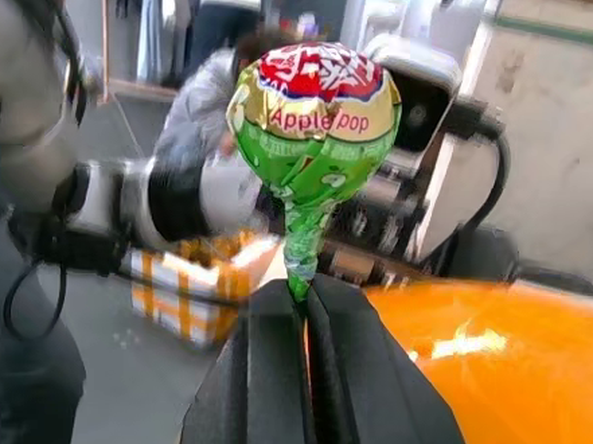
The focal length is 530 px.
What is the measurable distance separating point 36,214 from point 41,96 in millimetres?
86

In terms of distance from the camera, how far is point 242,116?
9.3 centimetres

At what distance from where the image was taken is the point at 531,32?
98.3 centimetres

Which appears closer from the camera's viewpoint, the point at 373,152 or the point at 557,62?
the point at 373,152

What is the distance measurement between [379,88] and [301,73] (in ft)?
0.04

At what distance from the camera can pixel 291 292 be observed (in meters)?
0.09

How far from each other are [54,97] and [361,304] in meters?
0.27

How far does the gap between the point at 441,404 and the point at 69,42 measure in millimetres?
288

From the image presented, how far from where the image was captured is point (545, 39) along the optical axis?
98.5cm

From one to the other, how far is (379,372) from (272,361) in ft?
0.05

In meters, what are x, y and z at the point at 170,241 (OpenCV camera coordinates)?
(-0.091, 0.014, 0.376)

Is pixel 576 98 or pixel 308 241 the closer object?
pixel 308 241

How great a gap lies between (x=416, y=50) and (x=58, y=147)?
214mm

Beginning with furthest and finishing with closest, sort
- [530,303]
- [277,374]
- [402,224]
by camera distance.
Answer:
[402,224], [530,303], [277,374]

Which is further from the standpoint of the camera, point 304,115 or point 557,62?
point 557,62

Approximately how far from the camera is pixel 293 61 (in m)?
0.09

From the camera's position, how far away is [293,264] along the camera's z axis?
0.09 meters

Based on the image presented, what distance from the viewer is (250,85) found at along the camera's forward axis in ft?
0.31

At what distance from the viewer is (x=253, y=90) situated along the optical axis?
0.09 m

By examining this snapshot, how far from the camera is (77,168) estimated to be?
1.123ft

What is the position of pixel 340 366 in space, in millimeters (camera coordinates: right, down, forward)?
(6, 19, 70)

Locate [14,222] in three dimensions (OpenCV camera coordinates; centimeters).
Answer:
(-18.7, 0.0, 34.1)

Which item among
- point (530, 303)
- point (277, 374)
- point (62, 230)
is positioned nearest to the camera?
point (277, 374)
